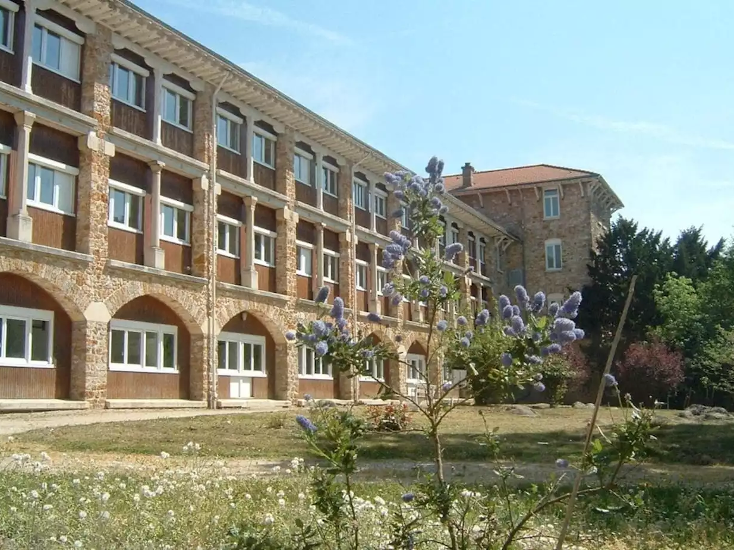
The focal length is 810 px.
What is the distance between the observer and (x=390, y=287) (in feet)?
16.0

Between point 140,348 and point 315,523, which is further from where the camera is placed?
point 140,348

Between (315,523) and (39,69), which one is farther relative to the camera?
(39,69)

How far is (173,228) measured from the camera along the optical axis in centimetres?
2341

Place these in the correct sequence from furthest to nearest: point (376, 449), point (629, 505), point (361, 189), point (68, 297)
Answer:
1. point (361, 189)
2. point (68, 297)
3. point (376, 449)
4. point (629, 505)

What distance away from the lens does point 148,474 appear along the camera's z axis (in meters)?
7.87

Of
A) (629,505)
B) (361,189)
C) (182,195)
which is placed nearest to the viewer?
(629,505)

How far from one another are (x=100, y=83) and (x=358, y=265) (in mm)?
15312

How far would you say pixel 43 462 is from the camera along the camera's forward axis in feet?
27.1

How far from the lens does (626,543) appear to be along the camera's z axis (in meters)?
5.93

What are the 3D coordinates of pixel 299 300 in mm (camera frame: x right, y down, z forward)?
(-2365, 910, 28688)

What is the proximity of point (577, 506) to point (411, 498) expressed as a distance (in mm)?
3847

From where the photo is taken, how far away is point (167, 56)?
23.2 metres

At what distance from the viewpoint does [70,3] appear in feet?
65.7

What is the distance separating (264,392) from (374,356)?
76.6 ft

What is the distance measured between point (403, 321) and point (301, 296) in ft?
24.7

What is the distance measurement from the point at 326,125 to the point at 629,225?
75.9 ft

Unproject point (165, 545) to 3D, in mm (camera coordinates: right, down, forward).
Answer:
(-1198, 1609, 4844)

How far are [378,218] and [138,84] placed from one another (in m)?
15.0

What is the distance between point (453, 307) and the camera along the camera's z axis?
5789mm

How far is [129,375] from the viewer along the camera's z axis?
70.9 ft

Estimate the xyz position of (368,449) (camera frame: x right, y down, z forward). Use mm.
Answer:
(28, 2782, 12992)

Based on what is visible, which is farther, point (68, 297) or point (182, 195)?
point (182, 195)
